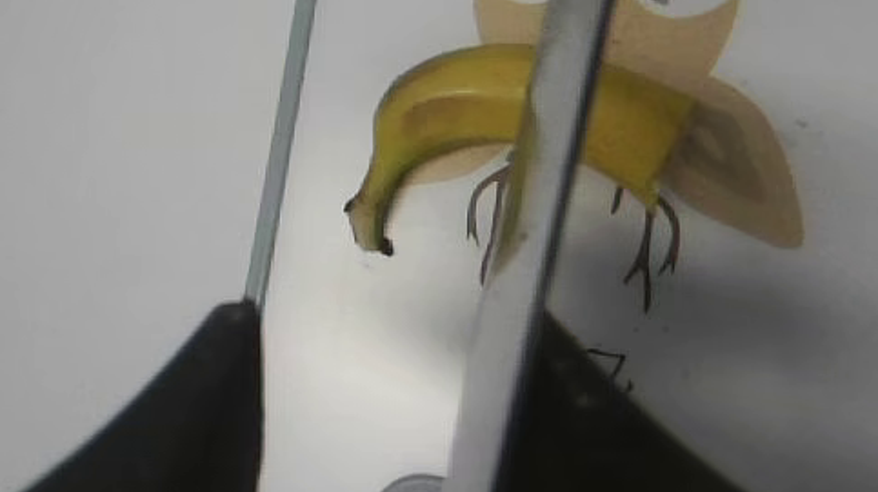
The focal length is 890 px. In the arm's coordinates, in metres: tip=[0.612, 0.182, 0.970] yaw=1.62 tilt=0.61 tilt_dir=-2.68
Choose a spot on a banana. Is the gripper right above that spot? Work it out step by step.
Banana: pixel (460, 100)
Going straight down, the gripper lands at: (522, 339)
Gap right in the picture ≈ -0.013 m
Gap up in the picture ≈ 0.075 m
Picture right, in the arm's axes = (cos(yaw), sin(yaw)) = (cos(1.62), sin(1.62)) = (-0.049, 0.999)
Picture up, in the arm's axes = (-sin(yaw), cos(yaw)) = (-0.999, -0.049)
Move = gap right × picture right + gap up × picture up = -0.013 × (-0.049, 0.999) + 0.075 × (-0.999, -0.049) = (-0.074, -0.017) m
Target = tip + move = (0.612, 0.182) + (-0.074, -0.017) = (0.538, 0.165) m
Length of the move = √((-0.074)² + (-0.017)²) = 0.076 m
Lined up (within 0.02 m)? 0.076 ≥ 0.02, so no
